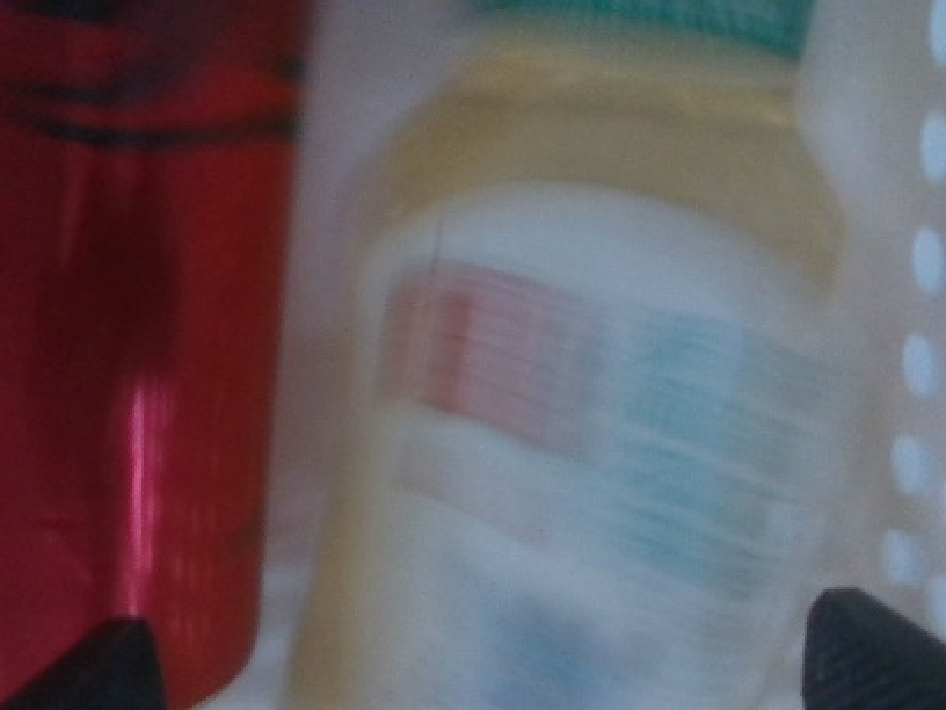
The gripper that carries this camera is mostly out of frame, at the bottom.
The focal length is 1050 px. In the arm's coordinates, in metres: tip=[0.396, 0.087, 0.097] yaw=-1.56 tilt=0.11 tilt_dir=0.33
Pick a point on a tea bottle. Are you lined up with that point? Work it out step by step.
Tea bottle: pixel (573, 462)
Going straight down, the gripper lands at: (495, 492)
Error right in the image ≈ 0.014 m
Error up in the image ≈ 0.006 m
Image right, in the arm's axes = (cos(yaw), sin(yaw)) = (cos(-1.56), sin(-1.56)) = (0.011, -1.000)
Image up, in the arm's axes = (-sin(yaw), cos(yaw)) = (1.000, 0.011)
Move = error right · image right + error up · image up = 0.014 · (0.011, -1.000) + 0.006 · (1.000, 0.011) = (0.006, -0.014) m
Goal = tip + move = (0.396, 0.087) + (0.006, -0.014) = (0.402, 0.073) m
Distance to move = √(0.006² + (-0.014)²) = 0.015 m
Lined up (within 0.02 m)? 0.015 < 0.02, so yes
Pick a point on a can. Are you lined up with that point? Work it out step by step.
Can: pixel (66, 349)
Going straight down, the gripper lands at: (495, 492)
Error right in the image ≈ -0.064 m
Error up in the image ≈ 0.032 m
Image right, in the arm's axes = (cos(yaw), sin(yaw)) = (cos(-1.56), sin(-1.56)) = (0.011, -1.000)
Image up, in the arm's axes = (-sin(yaw), cos(yaw)) = (1.000, 0.011)
Move = error right · image right + error up · image up = -0.064 · (0.011, -1.000) + 0.032 · (1.000, 0.011) = (0.031, 0.064) m
Goal = tip + move = (0.396, 0.087) + (0.031, 0.064) = (0.427, 0.151) m
Distance to move = √(0.031² + 0.064²) = 0.071 m
Lined up (within 0.02 m)? 0.071 ≥ 0.02, so no
